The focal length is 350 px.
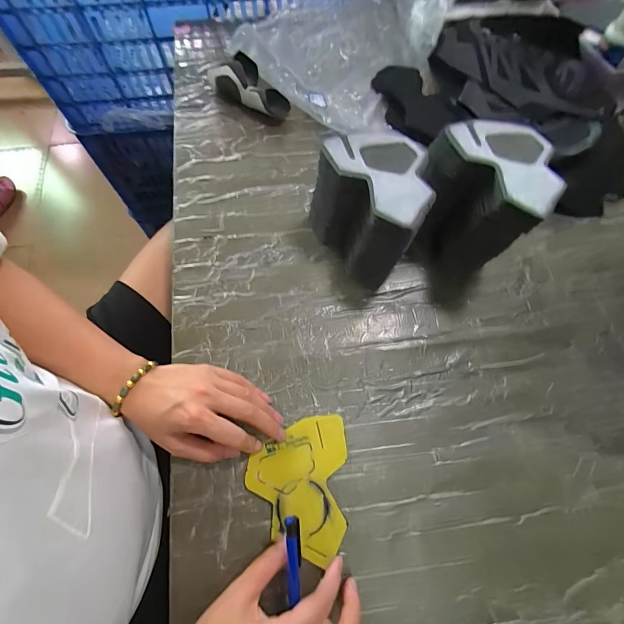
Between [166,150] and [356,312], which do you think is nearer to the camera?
[356,312]

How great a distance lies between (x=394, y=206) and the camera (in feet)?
1.06

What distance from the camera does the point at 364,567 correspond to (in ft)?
1.04

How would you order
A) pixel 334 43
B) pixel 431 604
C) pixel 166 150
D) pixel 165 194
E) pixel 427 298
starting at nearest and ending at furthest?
pixel 431 604
pixel 427 298
pixel 334 43
pixel 166 150
pixel 165 194

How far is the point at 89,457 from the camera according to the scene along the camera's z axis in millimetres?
245

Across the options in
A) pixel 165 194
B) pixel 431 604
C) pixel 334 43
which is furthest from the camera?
pixel 165 194

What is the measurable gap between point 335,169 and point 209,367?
234mm

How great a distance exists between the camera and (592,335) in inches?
15.97

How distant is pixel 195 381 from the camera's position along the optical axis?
331mm

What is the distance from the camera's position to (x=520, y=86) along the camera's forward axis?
483mm

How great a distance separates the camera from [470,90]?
481mm

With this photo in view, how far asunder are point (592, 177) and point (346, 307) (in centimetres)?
38.1

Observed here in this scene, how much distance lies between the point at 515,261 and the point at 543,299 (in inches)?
2.22

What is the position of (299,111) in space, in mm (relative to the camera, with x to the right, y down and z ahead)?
(-18, -287, 499)

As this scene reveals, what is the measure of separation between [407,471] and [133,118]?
2.542 feet

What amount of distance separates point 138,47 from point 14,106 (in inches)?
55.07

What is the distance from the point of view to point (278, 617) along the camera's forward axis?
0.854 ft

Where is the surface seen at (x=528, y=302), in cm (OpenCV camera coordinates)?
(26.1, -1.1, 42.1)

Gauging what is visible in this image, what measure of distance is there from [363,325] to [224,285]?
169mm

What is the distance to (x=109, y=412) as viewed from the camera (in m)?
0.32

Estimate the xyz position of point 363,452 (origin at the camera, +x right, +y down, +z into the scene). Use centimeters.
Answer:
(5.2, 14.2, 35.3)

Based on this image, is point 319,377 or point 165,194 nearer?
point 319,377
